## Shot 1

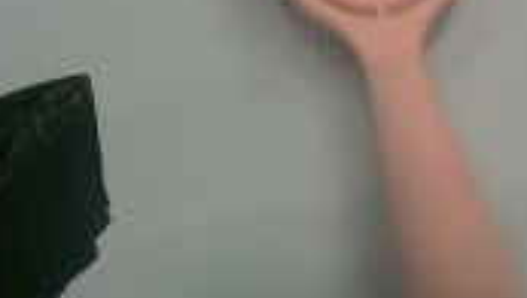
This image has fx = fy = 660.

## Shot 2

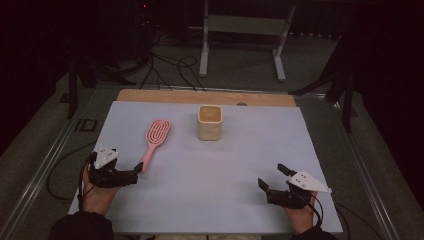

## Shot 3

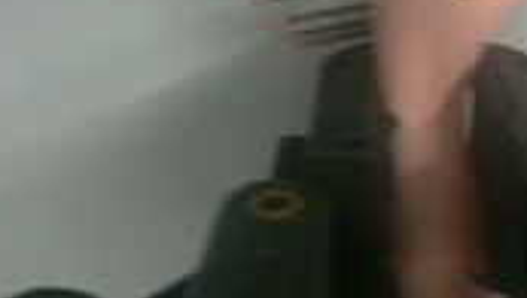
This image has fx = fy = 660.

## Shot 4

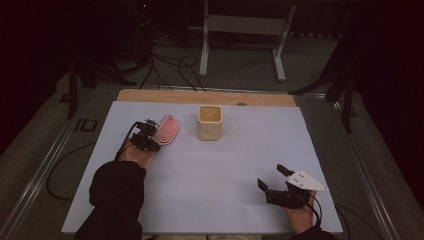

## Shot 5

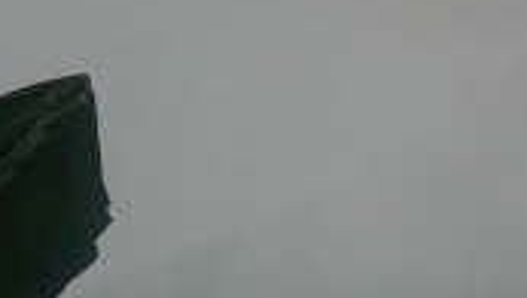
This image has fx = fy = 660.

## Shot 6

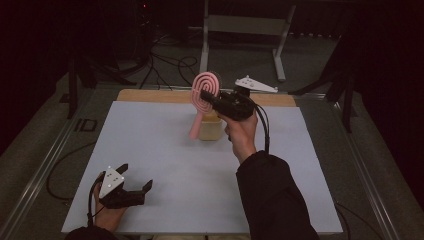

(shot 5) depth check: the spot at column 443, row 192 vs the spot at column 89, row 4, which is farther The spot at column 89, row 4.
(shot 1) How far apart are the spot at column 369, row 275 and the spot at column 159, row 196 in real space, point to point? Estimated: 7.3 cm.
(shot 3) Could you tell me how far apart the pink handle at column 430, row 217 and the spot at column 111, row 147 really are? Best guess: 6.6 cm.
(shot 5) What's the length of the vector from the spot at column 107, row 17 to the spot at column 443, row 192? They're about 14.0 cm apart.
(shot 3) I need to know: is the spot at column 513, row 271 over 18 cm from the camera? Nope
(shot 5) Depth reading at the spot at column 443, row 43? 21.9 cm or so.
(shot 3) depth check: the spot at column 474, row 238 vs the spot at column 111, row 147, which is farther I'd go with the spot at column 111, row 147.
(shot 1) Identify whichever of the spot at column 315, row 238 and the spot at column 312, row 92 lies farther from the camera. My answer is the spot at column 312, row 92.
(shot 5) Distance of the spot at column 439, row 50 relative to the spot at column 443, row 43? I'd say 0.4 cm.
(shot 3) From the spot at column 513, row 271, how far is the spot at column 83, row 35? That's roughly 9.0 cm.
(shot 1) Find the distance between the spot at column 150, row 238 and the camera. The depth is 21.5 cm.
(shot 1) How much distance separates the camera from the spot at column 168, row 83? Approximately 24.9 cm.
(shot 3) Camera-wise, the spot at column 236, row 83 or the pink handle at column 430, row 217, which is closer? The pink handle at column 430, row 217 is closer.
